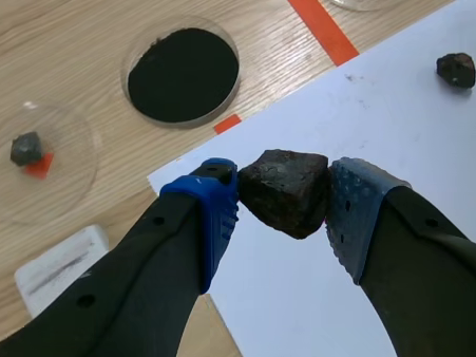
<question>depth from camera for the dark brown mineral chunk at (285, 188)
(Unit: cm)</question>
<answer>Around 13.3 cm</answer>
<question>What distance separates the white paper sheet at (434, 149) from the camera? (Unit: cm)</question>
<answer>Around 28.4 cm</answer>
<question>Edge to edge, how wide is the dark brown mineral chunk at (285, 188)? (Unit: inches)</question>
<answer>Around 1.2 in</answer>
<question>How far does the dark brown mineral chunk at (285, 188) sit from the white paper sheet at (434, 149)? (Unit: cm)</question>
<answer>Around 19.2 cm</answer>
